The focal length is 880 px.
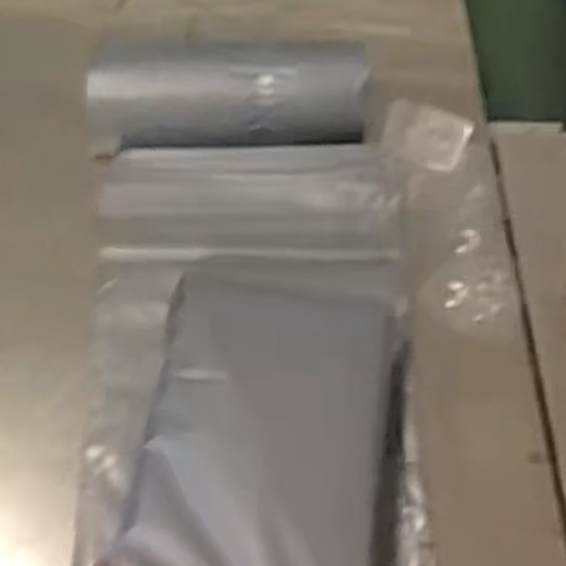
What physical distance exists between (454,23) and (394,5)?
0.069 m

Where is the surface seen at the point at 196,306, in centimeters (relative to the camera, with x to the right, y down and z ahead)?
(-6.5, 1.6, 67.2)

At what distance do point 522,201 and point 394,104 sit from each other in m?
0.157

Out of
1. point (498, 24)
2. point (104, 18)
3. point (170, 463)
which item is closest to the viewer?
point (170, 463)

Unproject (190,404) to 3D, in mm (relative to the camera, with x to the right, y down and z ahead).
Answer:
(-64, 83, 625)

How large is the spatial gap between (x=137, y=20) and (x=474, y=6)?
1.404m

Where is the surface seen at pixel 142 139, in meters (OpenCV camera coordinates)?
(-0.129, -0.135, 0.809)

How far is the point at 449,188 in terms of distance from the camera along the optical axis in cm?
83.3

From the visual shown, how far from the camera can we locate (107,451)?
0.709m

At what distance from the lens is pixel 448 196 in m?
0.831

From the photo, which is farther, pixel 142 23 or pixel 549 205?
pixel 142 23

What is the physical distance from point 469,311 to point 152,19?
1.483 ft

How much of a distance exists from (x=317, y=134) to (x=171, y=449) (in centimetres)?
33.7

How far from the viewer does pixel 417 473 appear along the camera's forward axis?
0.713 meters

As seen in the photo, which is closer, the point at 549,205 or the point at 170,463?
the point at 170,463

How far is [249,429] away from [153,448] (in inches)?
2.61

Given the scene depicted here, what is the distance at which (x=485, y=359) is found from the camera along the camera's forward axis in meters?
0.770

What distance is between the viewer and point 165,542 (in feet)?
1.904

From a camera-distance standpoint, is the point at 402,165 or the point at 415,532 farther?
the point at 402,165

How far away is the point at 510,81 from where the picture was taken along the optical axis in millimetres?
2170

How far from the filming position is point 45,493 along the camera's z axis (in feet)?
2.433

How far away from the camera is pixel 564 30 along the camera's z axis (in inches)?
80.87

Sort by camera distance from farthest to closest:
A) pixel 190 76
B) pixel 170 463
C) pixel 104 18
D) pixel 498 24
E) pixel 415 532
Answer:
1. pixel 498 24
2. pixel 104 18
3. pixel 190 76
4. pixel 415 532
5. pixel 170 463
